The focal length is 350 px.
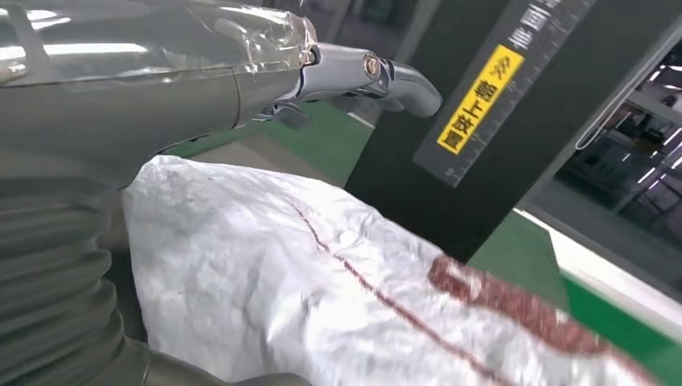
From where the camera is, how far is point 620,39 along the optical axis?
0.237 meters

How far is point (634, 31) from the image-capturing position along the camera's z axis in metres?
0.233

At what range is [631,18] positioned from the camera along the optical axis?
232mm

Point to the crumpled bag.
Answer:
(338, 298)
